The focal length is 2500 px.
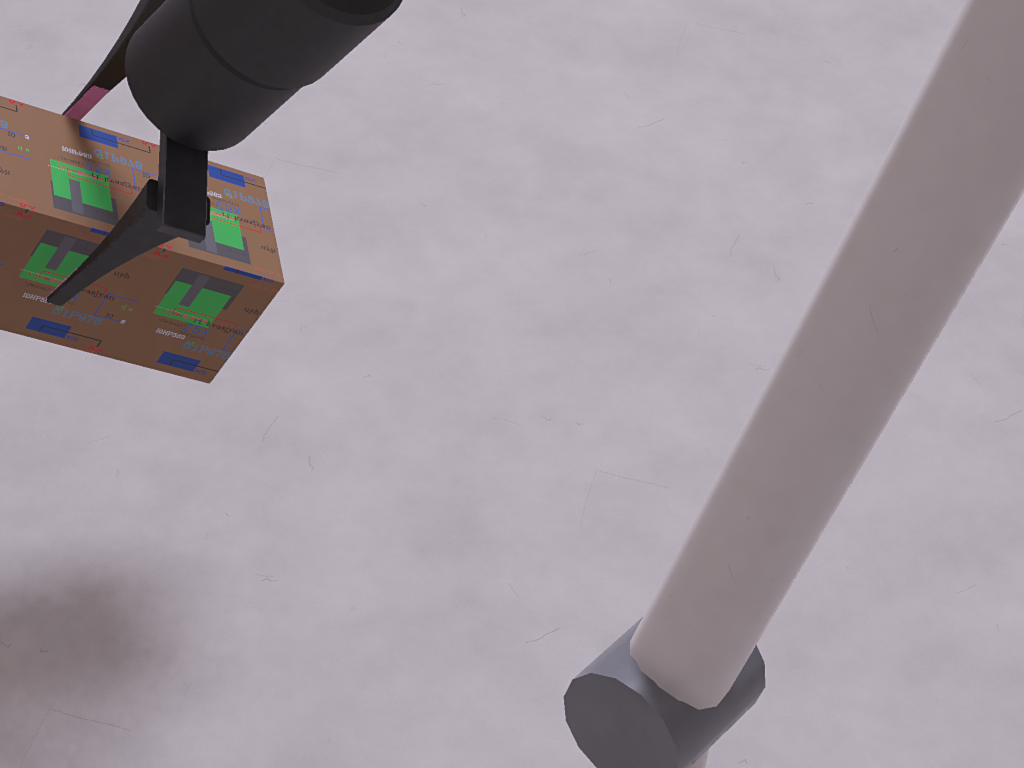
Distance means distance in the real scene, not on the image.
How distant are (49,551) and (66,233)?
0.834ft

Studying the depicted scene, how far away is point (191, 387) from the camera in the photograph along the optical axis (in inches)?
54.32

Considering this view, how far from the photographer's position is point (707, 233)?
1.528 m

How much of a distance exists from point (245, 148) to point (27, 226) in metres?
0.497

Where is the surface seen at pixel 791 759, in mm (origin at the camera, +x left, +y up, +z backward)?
(-135, -182, -1210)

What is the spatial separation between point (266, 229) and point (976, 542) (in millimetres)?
439

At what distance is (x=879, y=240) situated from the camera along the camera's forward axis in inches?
30.79

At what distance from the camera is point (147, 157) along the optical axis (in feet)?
3.703

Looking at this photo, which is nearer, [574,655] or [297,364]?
[574,655]

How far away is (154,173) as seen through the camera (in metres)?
1.124

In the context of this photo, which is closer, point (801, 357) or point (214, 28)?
point (801, 357)

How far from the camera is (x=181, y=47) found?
96.3 cm

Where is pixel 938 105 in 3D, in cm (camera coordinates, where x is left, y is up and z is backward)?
(-12.7, 8.3, -74.4)

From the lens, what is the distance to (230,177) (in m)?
1.154

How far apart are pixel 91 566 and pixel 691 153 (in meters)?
0.519

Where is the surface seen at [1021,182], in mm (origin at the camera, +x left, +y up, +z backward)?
(-154, 61, -757)

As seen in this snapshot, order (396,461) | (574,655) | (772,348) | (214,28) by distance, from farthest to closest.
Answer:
(772,348), (396,461), (574,655), (214,28)

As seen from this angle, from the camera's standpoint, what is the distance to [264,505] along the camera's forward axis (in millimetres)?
1313

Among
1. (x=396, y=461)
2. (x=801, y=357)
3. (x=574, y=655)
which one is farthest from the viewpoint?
(x=396, y=461)

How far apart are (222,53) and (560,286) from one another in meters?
0.551

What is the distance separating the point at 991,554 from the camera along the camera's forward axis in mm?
1332

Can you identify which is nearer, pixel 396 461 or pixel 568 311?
pixel 396 461

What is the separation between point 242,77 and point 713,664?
0.287m
